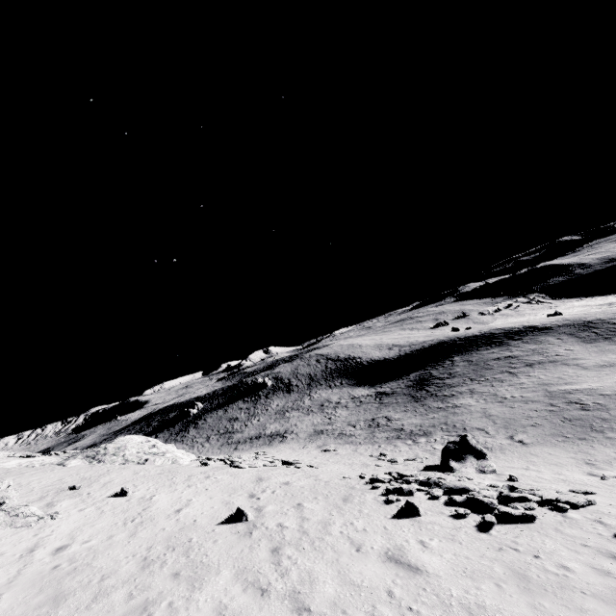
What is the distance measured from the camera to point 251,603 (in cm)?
754

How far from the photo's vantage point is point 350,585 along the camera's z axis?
25.9 feet

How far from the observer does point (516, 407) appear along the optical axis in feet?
105

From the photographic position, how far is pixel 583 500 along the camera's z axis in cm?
1212

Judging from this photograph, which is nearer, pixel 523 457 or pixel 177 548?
pixel 177 548

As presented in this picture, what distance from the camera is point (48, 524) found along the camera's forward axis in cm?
1273

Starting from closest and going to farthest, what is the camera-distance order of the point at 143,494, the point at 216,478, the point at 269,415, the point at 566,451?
1. the point at 143,494
2. the point at 216,478
3. the point at 566,451
4. the point at 269,415

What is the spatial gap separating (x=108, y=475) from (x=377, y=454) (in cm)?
2226

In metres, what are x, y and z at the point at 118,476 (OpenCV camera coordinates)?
(-12.02, 10.74, 19.58)

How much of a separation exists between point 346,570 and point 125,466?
69.4 feet

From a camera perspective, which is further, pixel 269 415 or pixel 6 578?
pixel 269 415

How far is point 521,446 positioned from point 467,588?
21.7m

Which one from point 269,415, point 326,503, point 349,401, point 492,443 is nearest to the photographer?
point 326,503

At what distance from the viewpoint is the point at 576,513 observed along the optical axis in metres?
11.1

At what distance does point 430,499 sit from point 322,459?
18357mm

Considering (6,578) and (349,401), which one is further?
(349,401)

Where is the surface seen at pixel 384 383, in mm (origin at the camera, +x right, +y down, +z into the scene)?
(17919, 17693, 72125)

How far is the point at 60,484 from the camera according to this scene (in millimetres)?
18188

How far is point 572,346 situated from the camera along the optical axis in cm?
5028

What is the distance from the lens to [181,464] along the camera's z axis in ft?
80.0

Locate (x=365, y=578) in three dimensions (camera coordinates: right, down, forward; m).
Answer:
(1.51, 7.13, 8.11)

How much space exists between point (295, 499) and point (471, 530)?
24.5 feet

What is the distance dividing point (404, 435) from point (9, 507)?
3342 cm
